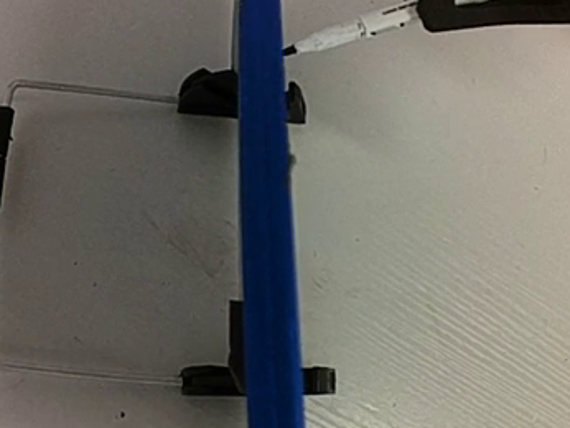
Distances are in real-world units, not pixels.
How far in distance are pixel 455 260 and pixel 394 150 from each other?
77 millimetres

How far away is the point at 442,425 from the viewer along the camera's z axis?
280 mm

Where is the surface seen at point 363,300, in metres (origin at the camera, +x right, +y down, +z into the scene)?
(0.042, 0.046, 0.297)

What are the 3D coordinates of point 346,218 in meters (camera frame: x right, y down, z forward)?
(0.035, 0.002, 0.314)

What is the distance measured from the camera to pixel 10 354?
24.3 cm

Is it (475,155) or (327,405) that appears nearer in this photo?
(327,405)

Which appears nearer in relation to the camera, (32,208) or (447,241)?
(32,208)

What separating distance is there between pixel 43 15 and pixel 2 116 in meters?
0.086

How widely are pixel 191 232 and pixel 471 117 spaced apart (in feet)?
0.681

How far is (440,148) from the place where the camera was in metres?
0.350

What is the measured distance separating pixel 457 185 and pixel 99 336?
229 mm

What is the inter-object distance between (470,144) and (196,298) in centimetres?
20.6

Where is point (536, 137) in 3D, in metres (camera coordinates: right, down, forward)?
(0.182, -0.056, 0.377)

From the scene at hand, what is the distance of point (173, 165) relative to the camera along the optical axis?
0.301 meters

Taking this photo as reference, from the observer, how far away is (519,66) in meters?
0.403

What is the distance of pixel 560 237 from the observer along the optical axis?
34.8 cm

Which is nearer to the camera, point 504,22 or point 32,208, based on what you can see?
point 504,22

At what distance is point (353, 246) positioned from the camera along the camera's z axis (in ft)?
1.012

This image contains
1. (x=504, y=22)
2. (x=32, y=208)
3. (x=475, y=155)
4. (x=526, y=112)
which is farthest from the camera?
(x=526, y=112)

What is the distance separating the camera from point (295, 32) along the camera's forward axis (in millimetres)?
358

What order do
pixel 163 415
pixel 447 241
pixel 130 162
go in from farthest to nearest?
1. pixel 447 241
2. pixel 130 162
3. pixel 163 415

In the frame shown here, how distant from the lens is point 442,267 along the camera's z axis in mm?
317

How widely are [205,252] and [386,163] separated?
0.124 meters
